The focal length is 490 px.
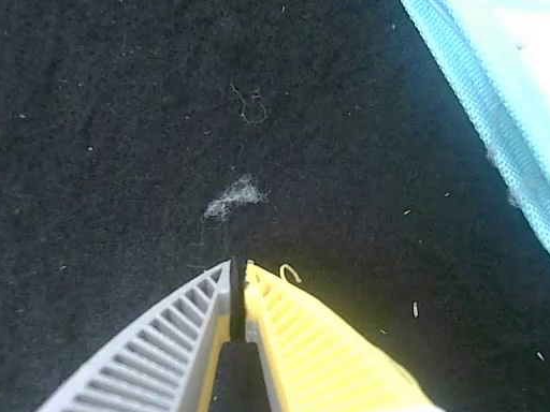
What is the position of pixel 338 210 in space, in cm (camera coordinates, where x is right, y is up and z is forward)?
(2.4, -0.2, 18.2)

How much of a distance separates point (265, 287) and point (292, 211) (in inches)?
2.12

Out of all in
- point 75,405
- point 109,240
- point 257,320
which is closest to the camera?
point 75,405

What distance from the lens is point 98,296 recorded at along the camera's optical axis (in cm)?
17.5

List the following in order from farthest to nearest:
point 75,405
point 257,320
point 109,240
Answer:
point 109,240, point 257,320, point 75,405

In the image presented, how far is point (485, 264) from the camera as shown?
18.1cm

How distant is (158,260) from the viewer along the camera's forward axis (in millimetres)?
177

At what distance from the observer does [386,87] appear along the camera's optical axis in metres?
0.189

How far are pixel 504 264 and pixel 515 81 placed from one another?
68mm

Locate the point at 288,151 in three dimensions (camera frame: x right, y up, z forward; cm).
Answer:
(0.5, 2.0, 18.4)

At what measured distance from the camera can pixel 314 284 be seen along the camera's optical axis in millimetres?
178

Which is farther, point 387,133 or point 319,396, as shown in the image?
point 387,133

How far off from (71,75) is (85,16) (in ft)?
0.080

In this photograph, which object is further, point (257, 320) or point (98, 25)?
point (98, 25)

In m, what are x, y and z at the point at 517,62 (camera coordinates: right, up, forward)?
(0.077, 0.045, 0.154)

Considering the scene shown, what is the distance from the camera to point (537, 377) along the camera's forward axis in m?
0.178

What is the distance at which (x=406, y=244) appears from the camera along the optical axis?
0.594ft

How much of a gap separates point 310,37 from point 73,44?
90mm

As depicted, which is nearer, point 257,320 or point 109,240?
point 257,320

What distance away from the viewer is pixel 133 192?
18.0 centimetres

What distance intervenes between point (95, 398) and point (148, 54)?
0.137m

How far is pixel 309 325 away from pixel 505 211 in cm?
11.0

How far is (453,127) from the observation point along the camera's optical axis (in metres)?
0.188
